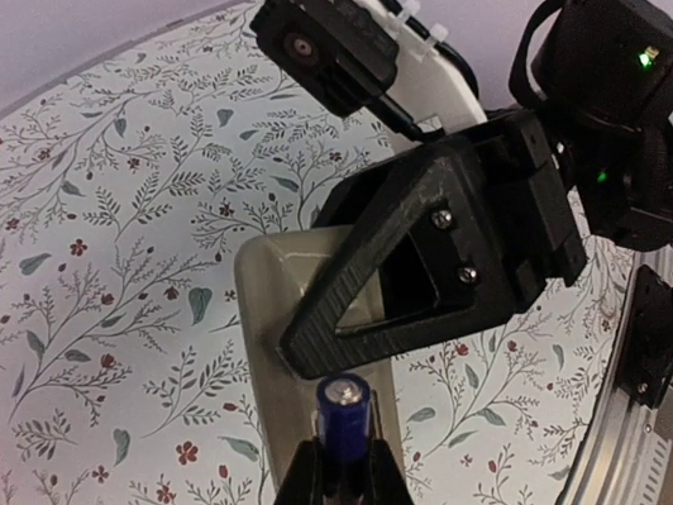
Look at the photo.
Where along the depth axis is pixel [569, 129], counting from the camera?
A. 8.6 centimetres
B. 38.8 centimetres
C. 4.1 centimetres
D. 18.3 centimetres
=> D. 18.3 centimetres
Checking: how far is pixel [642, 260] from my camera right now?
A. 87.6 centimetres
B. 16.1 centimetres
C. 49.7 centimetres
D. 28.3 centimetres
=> C. 49.7 centimetres
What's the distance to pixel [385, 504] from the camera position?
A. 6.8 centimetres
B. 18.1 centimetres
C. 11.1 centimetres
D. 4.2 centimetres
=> A. 6.8 centimetres
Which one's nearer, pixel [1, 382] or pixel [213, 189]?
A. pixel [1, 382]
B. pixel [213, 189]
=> A. pixel [1, 382]
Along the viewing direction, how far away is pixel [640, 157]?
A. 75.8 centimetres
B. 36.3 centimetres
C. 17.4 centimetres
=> C. 17.4 centimetres
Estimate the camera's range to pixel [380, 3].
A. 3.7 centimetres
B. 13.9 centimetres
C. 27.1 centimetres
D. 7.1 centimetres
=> B. 13.9 centimetres
